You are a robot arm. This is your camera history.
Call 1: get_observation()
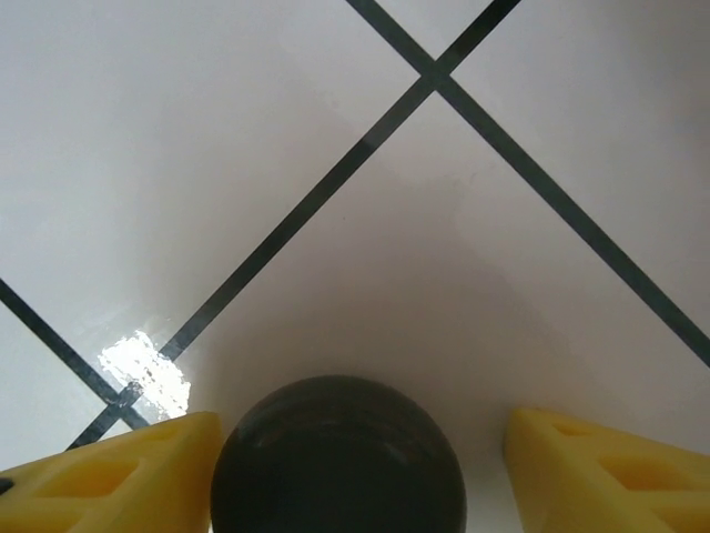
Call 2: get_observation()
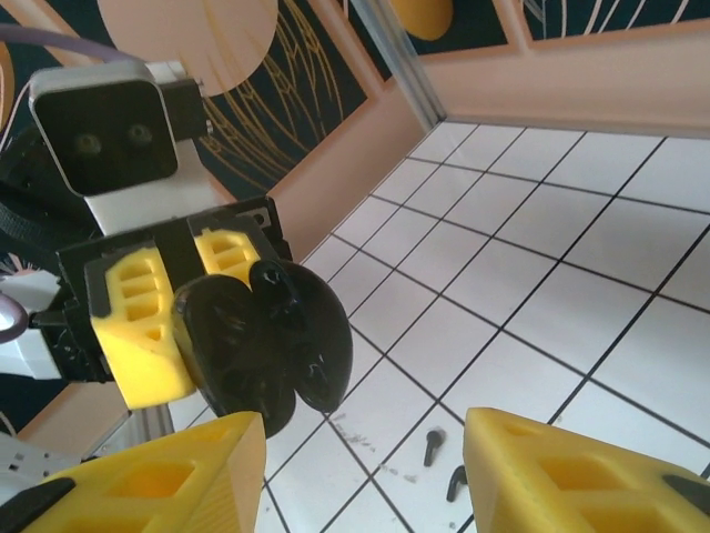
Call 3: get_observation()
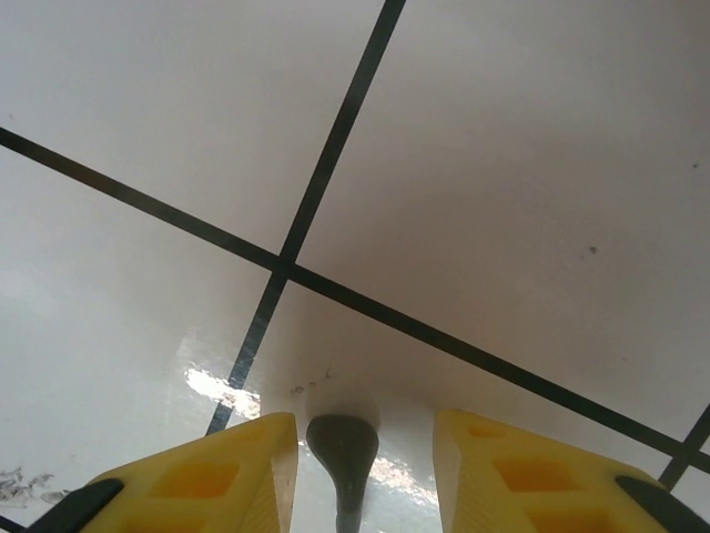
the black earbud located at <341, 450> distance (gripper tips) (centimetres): 0.9
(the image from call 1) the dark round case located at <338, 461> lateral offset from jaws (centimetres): 0.5 to the left
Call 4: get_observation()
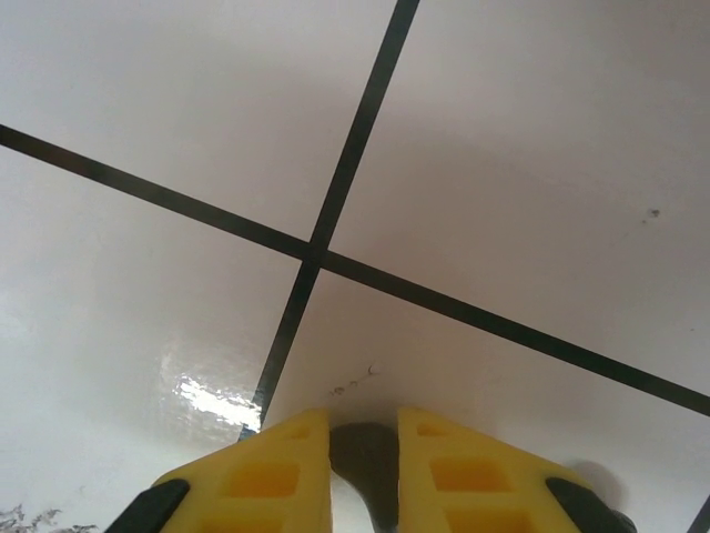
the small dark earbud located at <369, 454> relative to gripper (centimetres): 0.1 to the right, then 0.6 down, then 0.1 back
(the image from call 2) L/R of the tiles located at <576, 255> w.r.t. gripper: right
